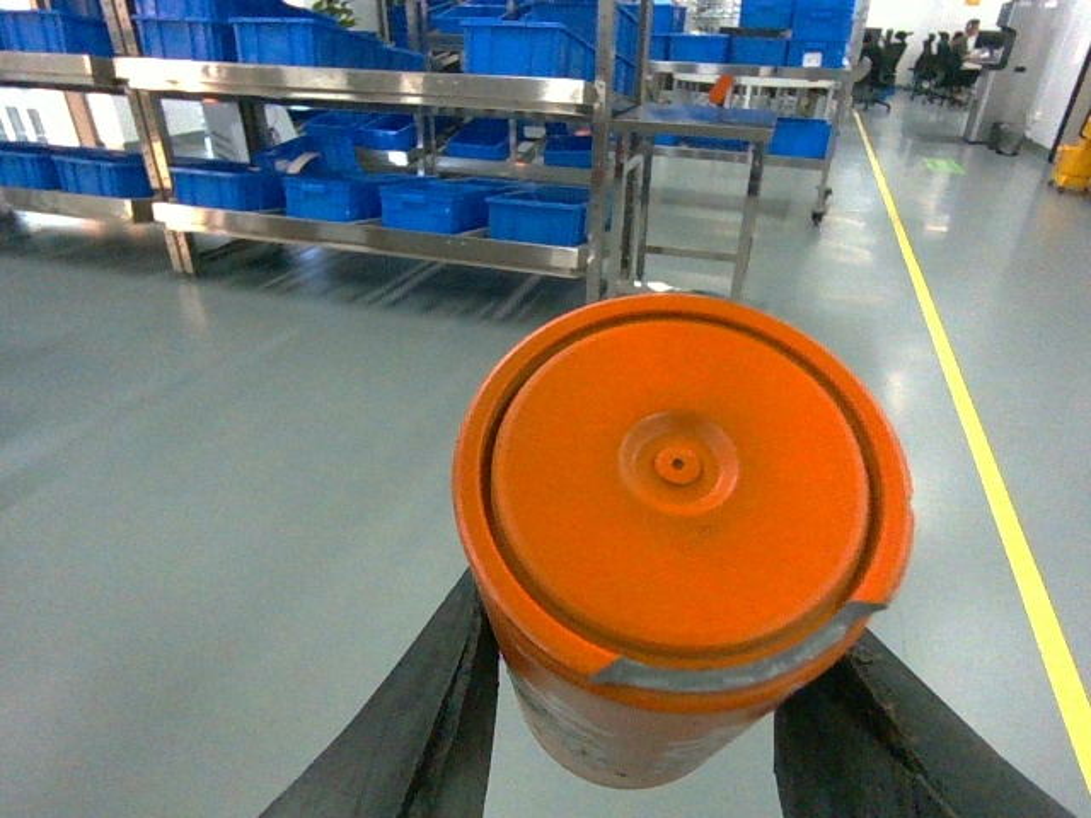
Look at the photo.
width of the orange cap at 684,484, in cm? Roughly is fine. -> About 5 centimeters across.
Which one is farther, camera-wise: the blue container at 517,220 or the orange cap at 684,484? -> Farther: the blue container
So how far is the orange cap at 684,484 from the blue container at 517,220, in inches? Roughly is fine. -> 96 inches or so.
